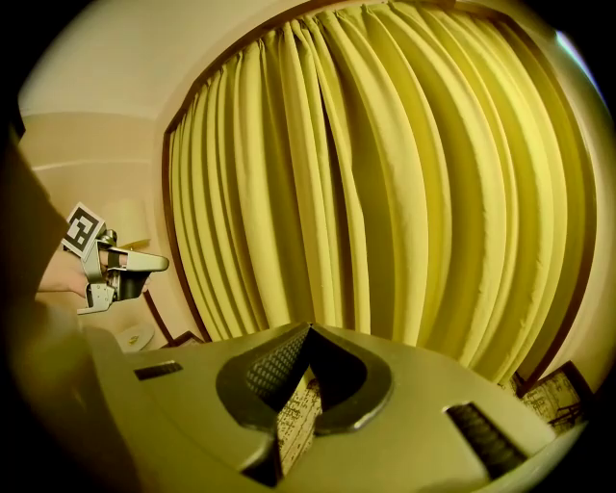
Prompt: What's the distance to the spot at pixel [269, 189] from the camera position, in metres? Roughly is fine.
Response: The depth is 0.61 metres.

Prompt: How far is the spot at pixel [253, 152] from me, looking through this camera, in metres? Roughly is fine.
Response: That's 0.53 metres.

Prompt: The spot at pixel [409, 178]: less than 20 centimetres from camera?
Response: No

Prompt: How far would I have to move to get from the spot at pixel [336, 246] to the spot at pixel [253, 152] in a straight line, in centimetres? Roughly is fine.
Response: About 52 centimetres.

